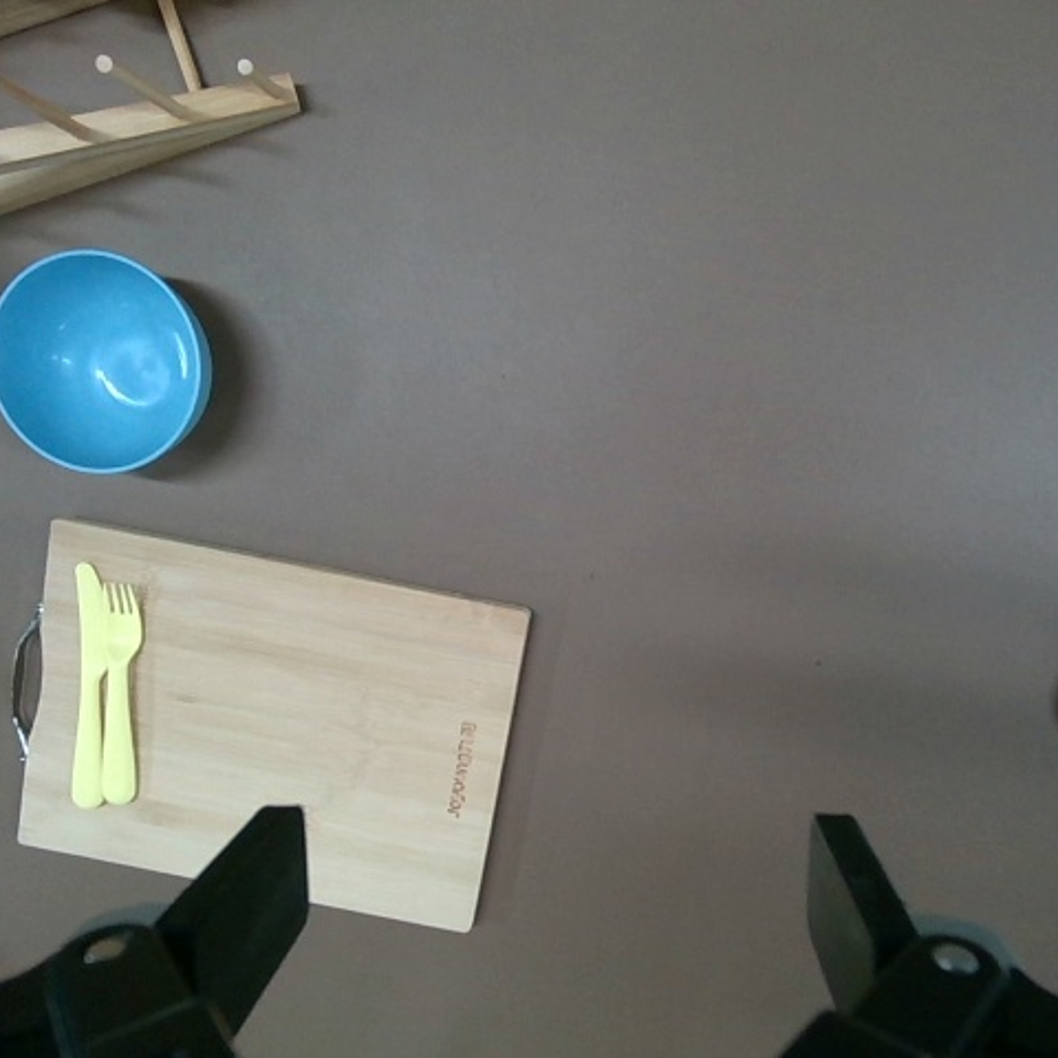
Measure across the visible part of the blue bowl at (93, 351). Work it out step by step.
True size ≈ 13.2 cm
Edges: (13, 430), (176, 294)
Size in the image = sqrt((176 - 13)^2 + (430 - 294)^2) = 212 px
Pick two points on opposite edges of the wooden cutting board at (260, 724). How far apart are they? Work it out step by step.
True size ≈ 32.4 cm
Edges: (43, 682), (500, 771)
Size in the image = sqrt((500 - 43)^2 + (771 - 682)^2) = 466 px
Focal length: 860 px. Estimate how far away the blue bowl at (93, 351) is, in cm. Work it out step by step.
Distance = focal length * true size / size in the image = 860 * 13.2 / 212 = 53.5 cm
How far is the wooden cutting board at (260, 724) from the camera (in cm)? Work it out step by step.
Distance = focal length * true size / size in the image = 860 * 32.4 / 466 = 59.8 cm
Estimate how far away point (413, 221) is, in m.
0.559
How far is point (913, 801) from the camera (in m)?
0.602
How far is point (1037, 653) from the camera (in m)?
0.589
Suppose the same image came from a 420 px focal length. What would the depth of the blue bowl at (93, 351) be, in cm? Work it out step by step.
Distance = focal length * true size / size in the image = 420 * 13.2 / 212 = 26.2 cm
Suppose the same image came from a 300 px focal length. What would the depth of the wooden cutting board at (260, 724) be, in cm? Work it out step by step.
Distance = focal length * true size / size in the image = 300 * 32.4 / 466 = 20.9 cm
